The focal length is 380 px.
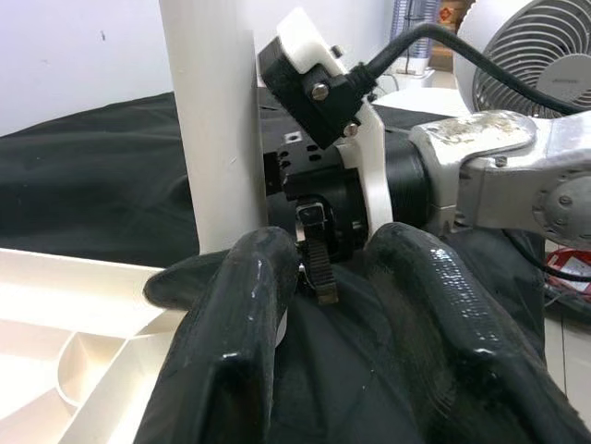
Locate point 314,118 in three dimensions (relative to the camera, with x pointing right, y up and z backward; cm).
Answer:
(0.7, 4.0, -14.4)

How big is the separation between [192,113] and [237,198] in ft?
0.135

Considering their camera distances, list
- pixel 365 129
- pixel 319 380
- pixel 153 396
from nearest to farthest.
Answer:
pixel 153 396, pixel 365 129, pixel 319 380

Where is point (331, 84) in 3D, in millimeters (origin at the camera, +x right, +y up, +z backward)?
(13, 50, -136)

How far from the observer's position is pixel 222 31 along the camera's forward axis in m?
0.141

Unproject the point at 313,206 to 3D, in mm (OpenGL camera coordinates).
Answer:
(7, 7, -167)

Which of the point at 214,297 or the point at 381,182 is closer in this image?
the point at 214,297

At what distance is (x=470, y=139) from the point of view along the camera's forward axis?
0.586 feet

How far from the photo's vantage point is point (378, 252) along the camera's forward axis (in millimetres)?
91

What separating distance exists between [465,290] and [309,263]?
0.108m

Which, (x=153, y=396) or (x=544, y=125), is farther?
(x=544, y=125)

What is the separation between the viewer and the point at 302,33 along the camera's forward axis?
138 millimetres

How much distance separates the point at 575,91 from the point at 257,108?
0.386 meters

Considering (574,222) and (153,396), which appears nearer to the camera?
(153,396)

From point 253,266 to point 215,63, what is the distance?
0.103 metres

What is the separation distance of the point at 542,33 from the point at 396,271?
410 mm

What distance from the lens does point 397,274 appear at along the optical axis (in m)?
0.079

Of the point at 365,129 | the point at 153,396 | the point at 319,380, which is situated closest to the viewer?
the point at 153,396

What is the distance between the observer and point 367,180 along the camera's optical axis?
6.29 inches

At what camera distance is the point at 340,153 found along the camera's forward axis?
171 millimetres

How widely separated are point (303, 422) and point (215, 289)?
0.157m

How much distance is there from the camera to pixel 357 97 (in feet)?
0.444

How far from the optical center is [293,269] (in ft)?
0.324
